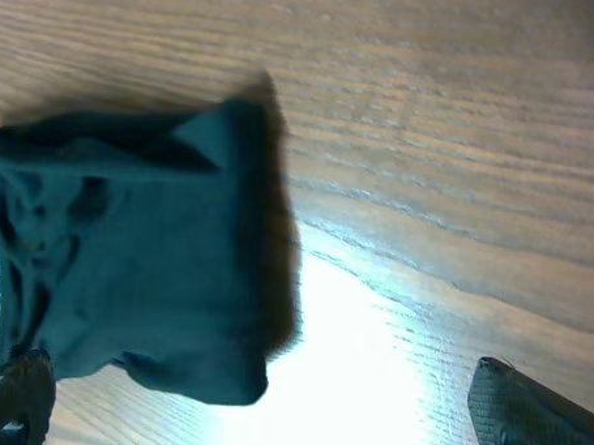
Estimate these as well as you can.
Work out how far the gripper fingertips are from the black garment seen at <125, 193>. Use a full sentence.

The distance separating the black garment seen at <125, 193> from the fingertips is 0.18 m.

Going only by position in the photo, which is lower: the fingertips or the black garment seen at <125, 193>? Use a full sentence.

In the photo, the fingertips appear lower than the black garment seen at <125, 193>.

